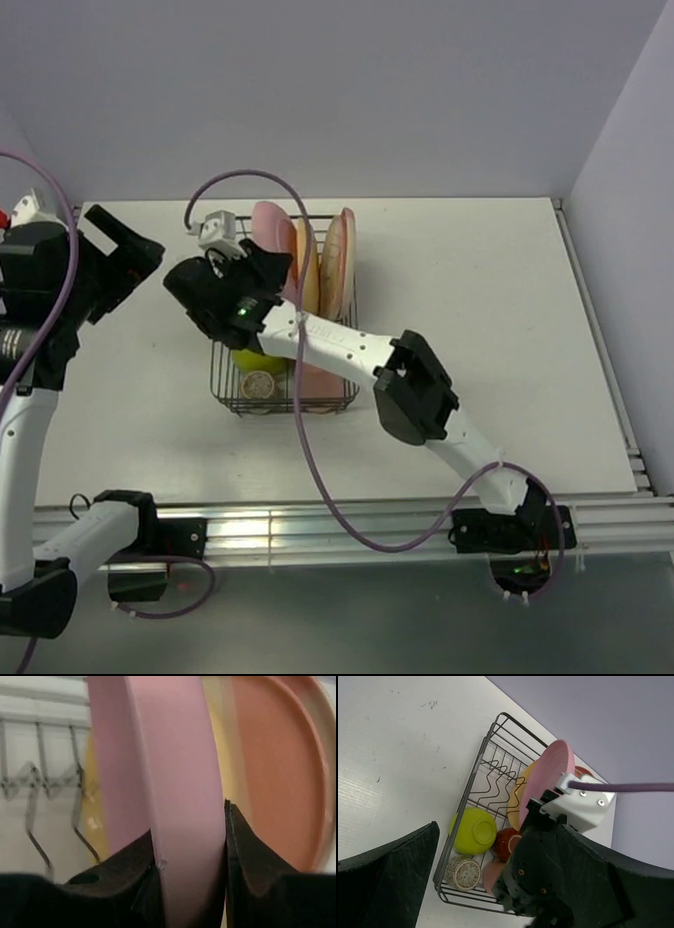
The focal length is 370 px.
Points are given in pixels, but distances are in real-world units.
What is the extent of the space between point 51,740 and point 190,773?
300 mm

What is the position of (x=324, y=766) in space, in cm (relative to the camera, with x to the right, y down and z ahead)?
(9.1, -2.0, 20.6)

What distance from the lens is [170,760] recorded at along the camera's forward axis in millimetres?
87

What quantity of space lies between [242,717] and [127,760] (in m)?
0.086

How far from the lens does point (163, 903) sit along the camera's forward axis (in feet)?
0.248

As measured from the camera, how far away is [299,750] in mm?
221

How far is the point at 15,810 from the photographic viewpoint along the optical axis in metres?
0.324

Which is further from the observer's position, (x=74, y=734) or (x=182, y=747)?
(x=74, y=734)

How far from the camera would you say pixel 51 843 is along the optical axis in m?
0.328

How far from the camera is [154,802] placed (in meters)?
0.085

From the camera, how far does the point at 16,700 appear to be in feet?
1.188

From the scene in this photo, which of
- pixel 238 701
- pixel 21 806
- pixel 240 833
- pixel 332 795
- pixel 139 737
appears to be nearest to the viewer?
pixel 139 737

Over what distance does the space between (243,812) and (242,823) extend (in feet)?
0.447

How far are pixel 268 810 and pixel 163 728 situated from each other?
16.6 cm

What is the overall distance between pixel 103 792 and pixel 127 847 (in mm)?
168

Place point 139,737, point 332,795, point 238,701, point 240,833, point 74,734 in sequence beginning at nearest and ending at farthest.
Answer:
point 139,737 → point 240,833 → point 332,795 → point 238,701 → point 74,734

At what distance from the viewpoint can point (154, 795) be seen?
0.085 m

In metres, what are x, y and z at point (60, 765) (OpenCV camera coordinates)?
(-0.099, -0.035, 0.357)

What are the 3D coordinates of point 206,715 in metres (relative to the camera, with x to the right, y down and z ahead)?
(0.010, -0.023, 0.096)

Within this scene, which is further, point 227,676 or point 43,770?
point 43,770

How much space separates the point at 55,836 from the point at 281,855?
19.4cm

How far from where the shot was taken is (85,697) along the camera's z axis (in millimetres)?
399

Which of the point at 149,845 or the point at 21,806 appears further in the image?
the point at 21,806
